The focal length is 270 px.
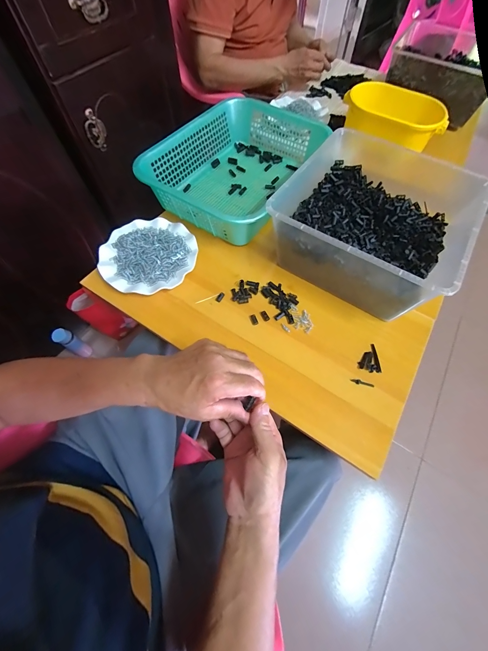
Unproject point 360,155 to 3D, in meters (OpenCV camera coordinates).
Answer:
(0.315, -0.460, 0.712)

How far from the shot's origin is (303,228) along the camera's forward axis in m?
0.403

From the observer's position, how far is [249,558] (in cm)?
27.9

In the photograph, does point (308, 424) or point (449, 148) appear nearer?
point (308, 424)

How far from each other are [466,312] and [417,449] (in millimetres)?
874

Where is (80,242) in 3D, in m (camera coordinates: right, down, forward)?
(-0.465, -0.238, 0.783)

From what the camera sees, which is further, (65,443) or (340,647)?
(340,647)

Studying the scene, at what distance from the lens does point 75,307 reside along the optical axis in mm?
865

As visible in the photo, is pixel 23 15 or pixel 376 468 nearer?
pixel 376 468

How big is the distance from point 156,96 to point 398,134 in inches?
25.67

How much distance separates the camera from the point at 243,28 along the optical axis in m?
0.815

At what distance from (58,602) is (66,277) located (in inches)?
30.47

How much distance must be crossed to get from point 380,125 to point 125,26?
0.635m

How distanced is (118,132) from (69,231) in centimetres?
28.9

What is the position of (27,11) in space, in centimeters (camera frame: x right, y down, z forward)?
(-37.2, -54.2, 46.1)

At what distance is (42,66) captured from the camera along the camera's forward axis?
51.4 cm

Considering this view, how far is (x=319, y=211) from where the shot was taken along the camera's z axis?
533 millimetres

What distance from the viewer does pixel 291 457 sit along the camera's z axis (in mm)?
456

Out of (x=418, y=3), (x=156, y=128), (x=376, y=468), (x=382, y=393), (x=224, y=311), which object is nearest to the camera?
(x=376, y=468)

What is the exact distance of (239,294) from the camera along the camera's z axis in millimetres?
511

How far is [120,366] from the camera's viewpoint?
31.9cm

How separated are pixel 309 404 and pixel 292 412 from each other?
30mm

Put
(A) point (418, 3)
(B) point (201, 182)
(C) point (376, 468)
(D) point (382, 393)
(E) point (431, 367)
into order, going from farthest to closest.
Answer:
(A) point (418, 3) → (E) point (431, 367) → (B) point (201, 182) → (D) point (382, 393) → (C) point (376, 468)
